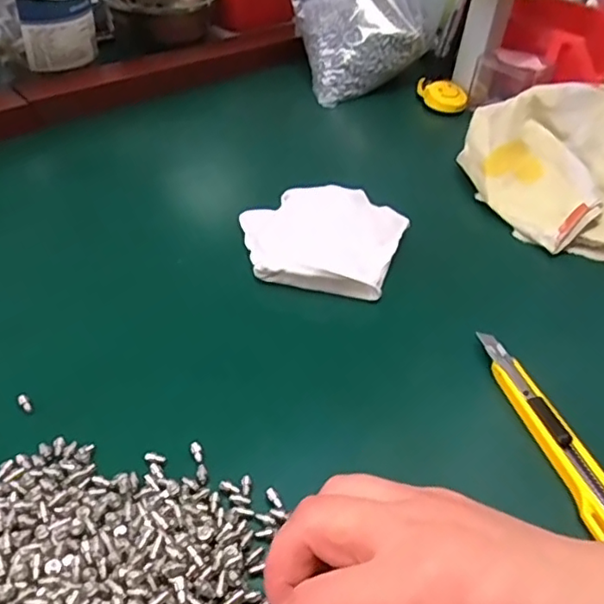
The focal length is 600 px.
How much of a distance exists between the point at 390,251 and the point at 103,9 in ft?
1.433

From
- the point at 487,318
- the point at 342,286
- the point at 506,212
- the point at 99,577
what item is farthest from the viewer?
the point at 487,318

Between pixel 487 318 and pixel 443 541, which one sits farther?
pixel 487 318

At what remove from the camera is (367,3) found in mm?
609

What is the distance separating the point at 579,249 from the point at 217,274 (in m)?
0.272

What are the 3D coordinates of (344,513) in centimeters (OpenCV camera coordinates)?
(1.6, 7.8, 22.1)

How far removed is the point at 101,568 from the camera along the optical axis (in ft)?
0.796

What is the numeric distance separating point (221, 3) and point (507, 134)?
364 millimetres

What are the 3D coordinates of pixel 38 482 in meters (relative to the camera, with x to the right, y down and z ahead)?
(-0.121, 0.083, 0.276)

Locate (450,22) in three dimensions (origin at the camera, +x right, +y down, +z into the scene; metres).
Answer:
(0.152, -0.286, 0.614)

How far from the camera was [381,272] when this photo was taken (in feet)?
1.321

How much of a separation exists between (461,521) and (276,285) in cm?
21.9

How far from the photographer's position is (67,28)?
1.795 ft

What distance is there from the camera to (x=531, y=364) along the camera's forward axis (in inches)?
20.29

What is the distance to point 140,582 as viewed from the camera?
0.236 m

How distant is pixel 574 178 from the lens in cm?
46.9

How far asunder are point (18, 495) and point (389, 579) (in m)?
0.174

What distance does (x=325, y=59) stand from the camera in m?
0.620

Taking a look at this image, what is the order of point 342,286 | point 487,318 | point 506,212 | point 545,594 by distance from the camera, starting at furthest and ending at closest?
point 487,318, point 506,212, point 342,286, point 545,594

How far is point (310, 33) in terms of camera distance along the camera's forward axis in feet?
2.110

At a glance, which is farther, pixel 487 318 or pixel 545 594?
pixel 487 318

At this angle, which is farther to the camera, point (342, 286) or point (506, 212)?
point (506, 212)

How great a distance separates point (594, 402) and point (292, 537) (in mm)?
359
